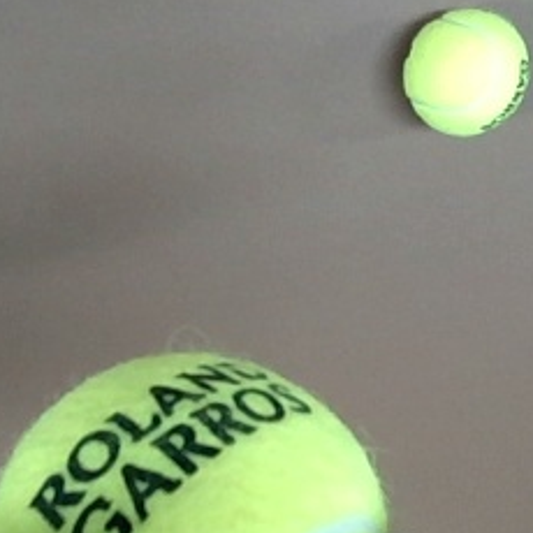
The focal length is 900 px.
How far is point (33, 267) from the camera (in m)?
0.565
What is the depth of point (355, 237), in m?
0.562
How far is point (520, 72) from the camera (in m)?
0.471
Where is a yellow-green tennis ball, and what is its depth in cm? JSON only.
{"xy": [469, 54], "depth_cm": 46.4}
